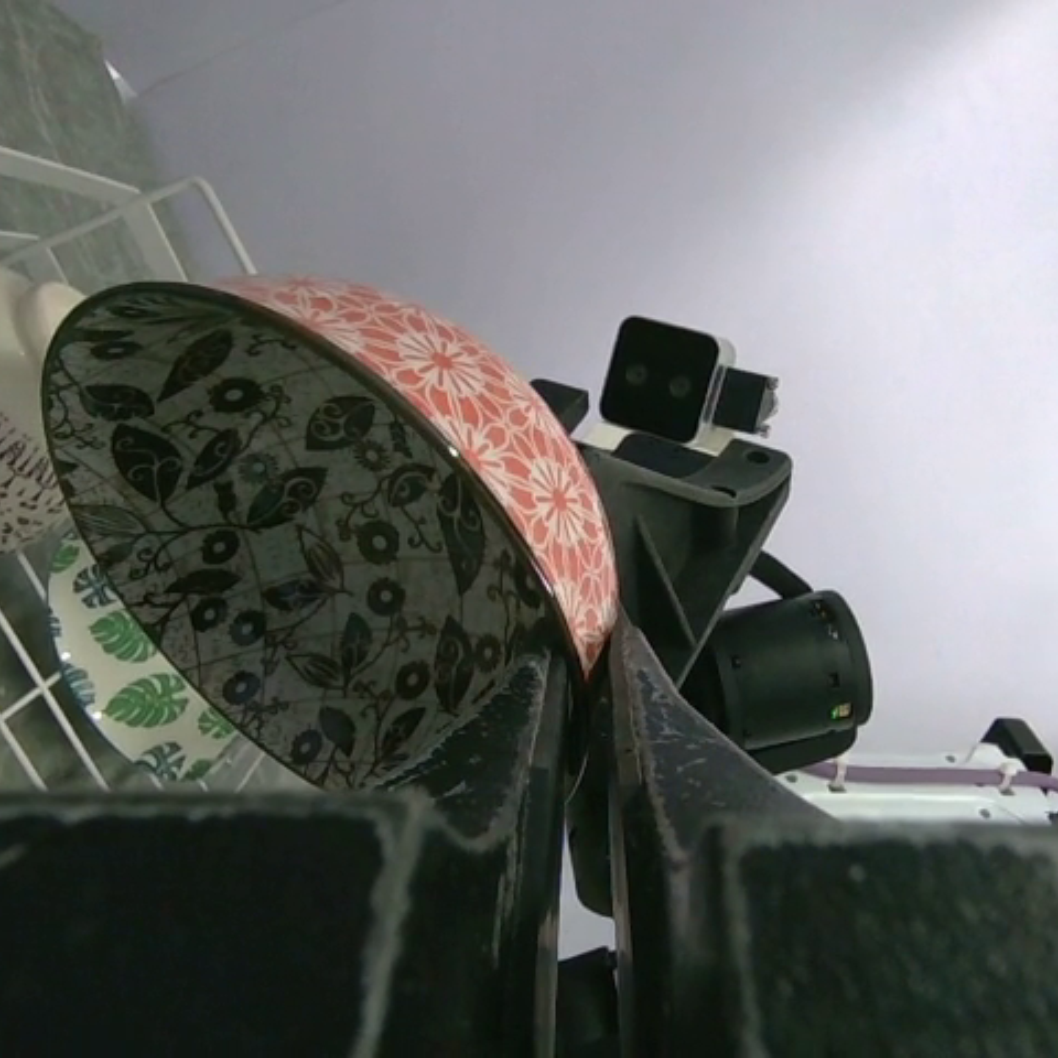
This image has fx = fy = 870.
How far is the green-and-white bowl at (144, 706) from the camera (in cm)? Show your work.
Actual size ≈ 10.1 cm
Edge pixels: (49, 584), (204, 776)
Apparent size = √((204 − 49)² + (776 − 584)²) = 247 px
Depth = focal length × actual size / apparent size = 870 × 10.1 / 247 = 35.6 cm
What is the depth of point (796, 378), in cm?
75.7
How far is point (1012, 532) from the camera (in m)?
0.777
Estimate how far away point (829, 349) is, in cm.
75.3
